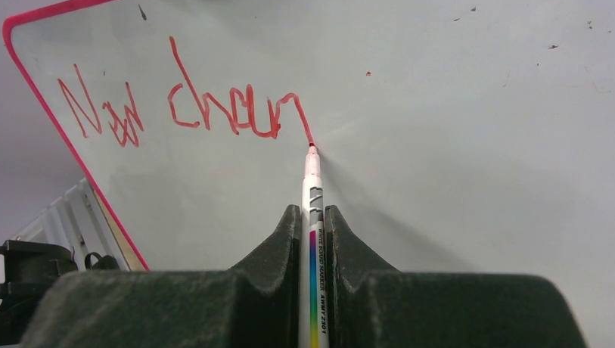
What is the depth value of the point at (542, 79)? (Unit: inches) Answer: 5.1 inches.
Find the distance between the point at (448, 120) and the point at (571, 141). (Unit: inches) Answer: 2.0 inches.
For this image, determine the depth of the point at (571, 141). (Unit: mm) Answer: 137 millimetres.
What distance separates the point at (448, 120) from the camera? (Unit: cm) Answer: 15.3 centimetres.
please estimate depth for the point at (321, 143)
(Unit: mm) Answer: 187 millimetres.
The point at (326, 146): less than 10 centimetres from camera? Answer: No.
